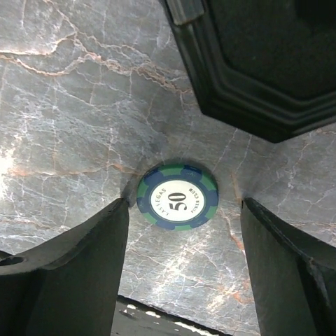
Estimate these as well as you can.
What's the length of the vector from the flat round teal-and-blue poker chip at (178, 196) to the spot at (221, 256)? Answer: 5.2 centimetres
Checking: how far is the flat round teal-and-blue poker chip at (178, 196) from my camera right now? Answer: 14.6 centimetres
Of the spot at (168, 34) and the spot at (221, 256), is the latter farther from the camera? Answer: Yes
